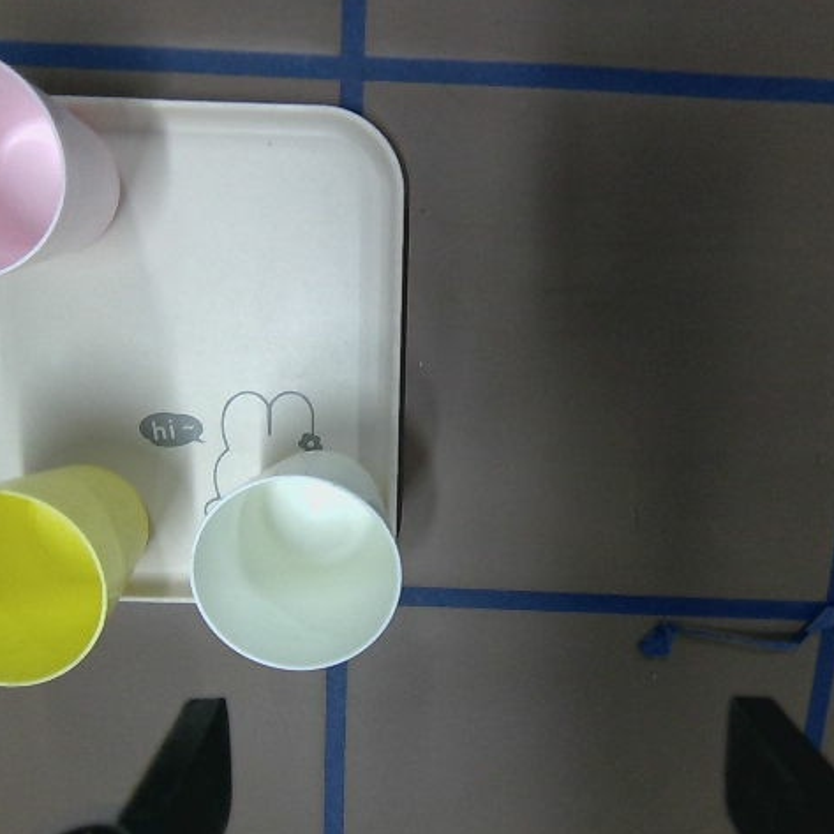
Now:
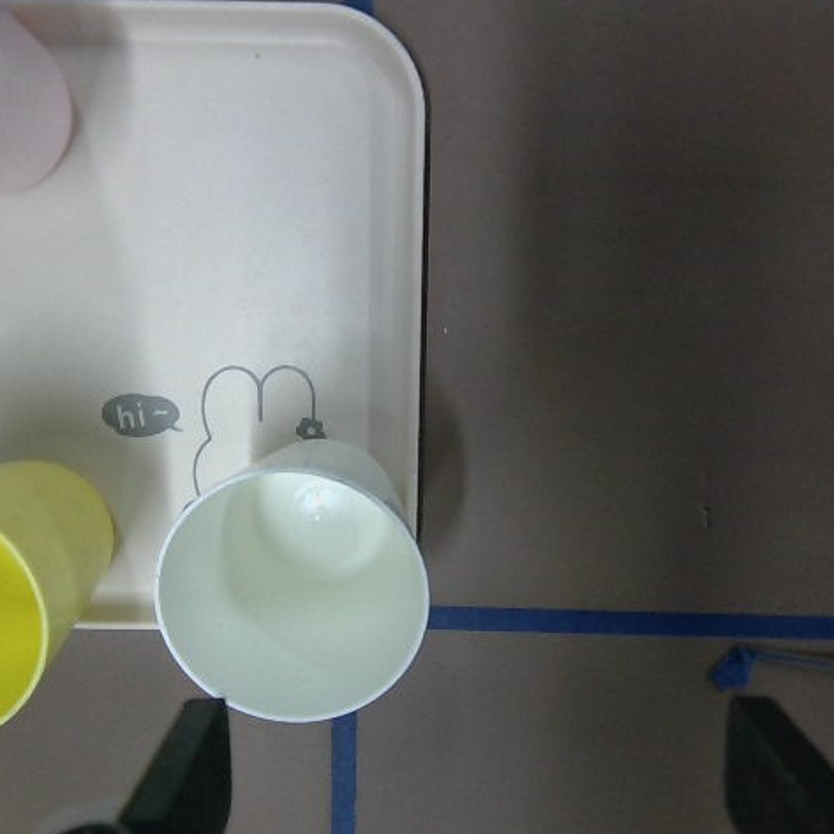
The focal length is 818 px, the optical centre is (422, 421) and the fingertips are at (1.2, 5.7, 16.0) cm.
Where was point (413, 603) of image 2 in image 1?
[389, 582]
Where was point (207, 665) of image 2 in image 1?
[228, 626]
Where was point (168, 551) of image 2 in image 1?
[199, 539]
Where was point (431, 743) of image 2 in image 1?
[408, 699]
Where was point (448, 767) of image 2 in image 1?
[423, 720]
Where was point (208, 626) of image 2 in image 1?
[229, 598]
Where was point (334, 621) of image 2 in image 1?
[327, 596]
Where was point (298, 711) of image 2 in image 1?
[297, 662]
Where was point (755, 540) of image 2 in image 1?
[676, 536]
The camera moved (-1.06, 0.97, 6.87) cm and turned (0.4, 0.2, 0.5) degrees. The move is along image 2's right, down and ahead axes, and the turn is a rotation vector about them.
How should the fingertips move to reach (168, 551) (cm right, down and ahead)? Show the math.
Match in image 1: (199, 539)
Lens distortion: small
With the camera's turn undone = (199, 539) rotated by (-0.4, -0.2, -0.5) degrees = (197, 547)
Parallax in x = 197 - 168 = 29 px
Pixels from centre = 197 - 422 = -225 px
Depth = (focal length * move right - pixels from centre * move ahead) / parallax = (818 * (-1.06) - (-225) * 6.87) / 29 = (-867.08 - (-1545.75)) / 29 = 678.67 / 29 = 23.4 cm
Right of the camera = (x - centre x) * depth / focal length = (168 - 422) * 23.4 / 818 = -7.3 cm
Down from the camera = (y - centre y) * depth / focal length = (551 - 421) * 23.4 / 818 = 3.7 cm
From the fingertips = (right, down, depth) - fingertips = (-7.3, 3.7, 23.4) - (1.2, 5.7, 16.0) = (-8.5, -2.0, 7.4) cm
If I closed now, would that point be between the fingertips? no
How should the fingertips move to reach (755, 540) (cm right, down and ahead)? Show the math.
Match in image 1: (676, 536)
Lens distortion: small
With the camera's turn undone = (676, 536) rotated by (-0.4, -0.2, -0.5) degrees = (674, 539)
Parallax in x = 674 - 755 = -81 px
Pixels from centre = 674 - 422 = 252 px
Depth = (focal length * move right - pixels from centre * move ahead) / parallax = (818 * (-1.06) - 252 * 6.87) / (-81) = (-867.08 - 1731.24) / (-81) = -2598.32 / (-81) = 32.1 cm
Right of the camera = (x - centre x) * depth / focal length = (755 - 422) * 32.1 / 818 = 13.1 cm
Down from the camera = (y - centre y) * depth / focal length = (540 - 421) * 32.1 / 818 = 4.7 cm
From the fingertips = (right, down, depth) - fingertips = (13.1, 4.7, 32.1) - (1.2, 5.7, 16.0) = (11.9, -1.0, 16.1) cm
If I closed now, would that point be between the fingertips? no
